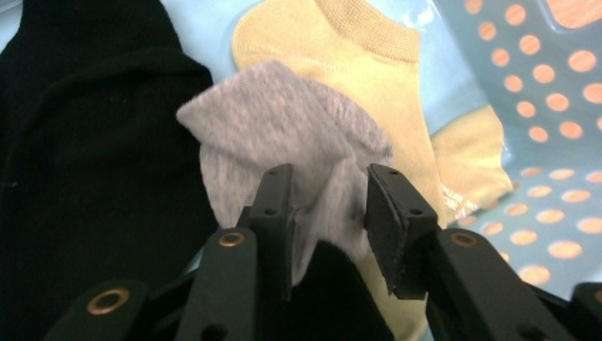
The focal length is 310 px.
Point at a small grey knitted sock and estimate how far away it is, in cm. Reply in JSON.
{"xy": [270, 118], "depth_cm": 10.0}
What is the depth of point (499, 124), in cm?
16.1
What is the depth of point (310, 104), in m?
0.101
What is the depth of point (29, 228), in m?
0.116
